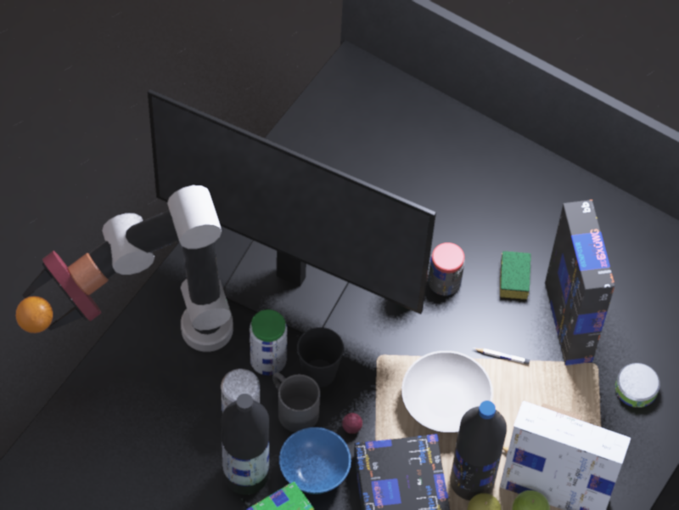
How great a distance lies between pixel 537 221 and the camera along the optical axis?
4230 mm

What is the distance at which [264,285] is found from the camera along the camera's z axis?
411.9 cm

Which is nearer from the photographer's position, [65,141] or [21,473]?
[21,473]

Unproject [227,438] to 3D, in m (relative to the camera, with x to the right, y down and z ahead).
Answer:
(-0.206, 0.336, 3.710)

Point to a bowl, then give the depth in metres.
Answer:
[315,460], 3.927 metres

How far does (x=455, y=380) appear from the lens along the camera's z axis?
13.205 ft

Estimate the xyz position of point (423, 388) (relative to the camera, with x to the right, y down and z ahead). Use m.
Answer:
(0.166, 0.264, 4.012)

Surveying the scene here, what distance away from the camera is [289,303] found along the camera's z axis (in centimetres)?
409.8

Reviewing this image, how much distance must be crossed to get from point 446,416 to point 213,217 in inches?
26.11

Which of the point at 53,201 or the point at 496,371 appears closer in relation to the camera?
the point at 496,371

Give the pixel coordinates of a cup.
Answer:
(320, 354)

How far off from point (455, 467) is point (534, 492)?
0.520 ft

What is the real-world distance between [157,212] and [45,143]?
356 millimetres

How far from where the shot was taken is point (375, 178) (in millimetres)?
4273

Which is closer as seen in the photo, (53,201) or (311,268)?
(311,268)

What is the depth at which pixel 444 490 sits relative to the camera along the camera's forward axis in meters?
3.845

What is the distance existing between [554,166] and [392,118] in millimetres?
363

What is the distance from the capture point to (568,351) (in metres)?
4.008

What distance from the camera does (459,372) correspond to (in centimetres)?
402.3
